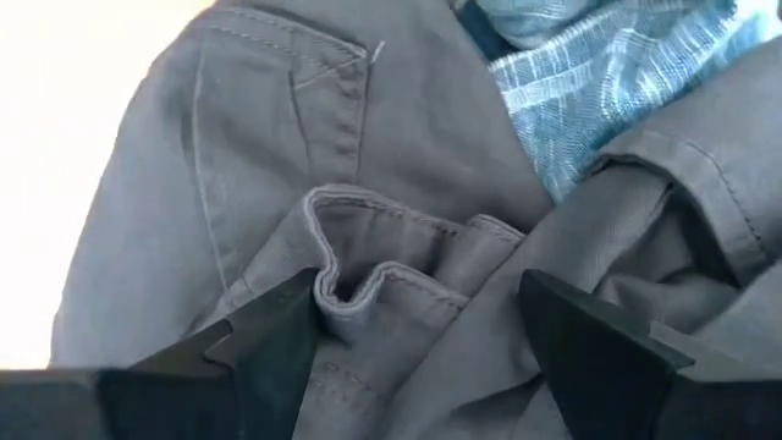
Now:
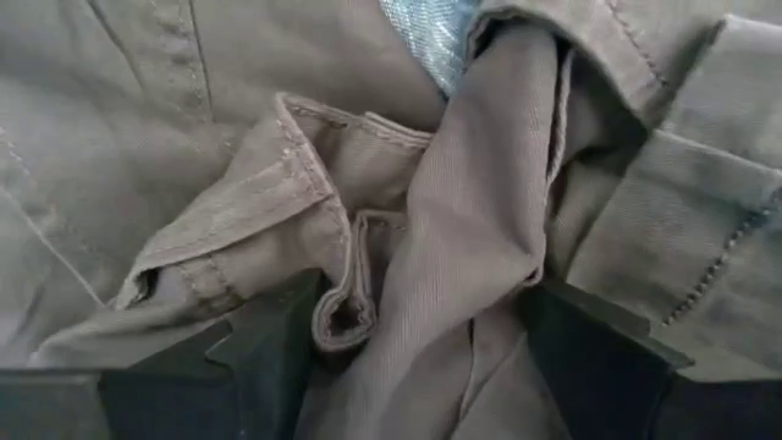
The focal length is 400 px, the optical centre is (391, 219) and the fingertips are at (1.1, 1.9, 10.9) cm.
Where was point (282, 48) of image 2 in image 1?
[432, 156]
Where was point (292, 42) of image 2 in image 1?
[442, 153]
